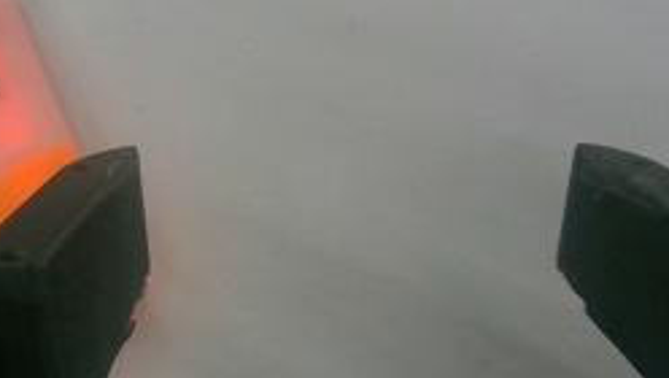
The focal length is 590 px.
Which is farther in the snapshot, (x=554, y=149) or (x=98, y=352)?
(x=554, y=149)

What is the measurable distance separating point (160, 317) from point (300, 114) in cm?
6.0

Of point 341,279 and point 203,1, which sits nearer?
point 341,279

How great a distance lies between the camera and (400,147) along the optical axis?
14.4cm

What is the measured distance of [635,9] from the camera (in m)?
0.16

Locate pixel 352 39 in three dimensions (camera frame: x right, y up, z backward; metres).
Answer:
(0.005, 0.041, -0.161)

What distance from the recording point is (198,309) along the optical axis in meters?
0.13

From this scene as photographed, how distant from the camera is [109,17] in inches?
6.66

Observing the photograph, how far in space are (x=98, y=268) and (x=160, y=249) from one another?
0.181 feet

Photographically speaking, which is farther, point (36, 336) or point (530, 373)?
point (530, 373)

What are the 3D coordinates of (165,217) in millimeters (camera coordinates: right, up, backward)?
(-40, -7, -138)

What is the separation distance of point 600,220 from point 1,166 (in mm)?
122

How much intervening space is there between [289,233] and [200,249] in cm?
2.1

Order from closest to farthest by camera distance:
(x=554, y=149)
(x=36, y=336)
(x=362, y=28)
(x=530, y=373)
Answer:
(x=36, y=336) → (x=530, y=373) → (x=554, y=149) → (x=362, y=28)

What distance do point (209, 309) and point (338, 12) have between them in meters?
0.09

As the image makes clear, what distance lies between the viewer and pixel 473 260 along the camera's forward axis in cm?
13.0

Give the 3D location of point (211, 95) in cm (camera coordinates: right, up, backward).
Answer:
(-3.3, 2.5, -15.4)

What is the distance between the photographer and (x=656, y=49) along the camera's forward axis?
15.5 cm

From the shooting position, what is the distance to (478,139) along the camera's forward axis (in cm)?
14.4

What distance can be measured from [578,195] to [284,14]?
0.10 m

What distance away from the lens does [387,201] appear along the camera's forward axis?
0.14 metres

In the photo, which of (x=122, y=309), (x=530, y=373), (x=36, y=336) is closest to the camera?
(x=36, y=336)

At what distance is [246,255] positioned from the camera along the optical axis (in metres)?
0.13
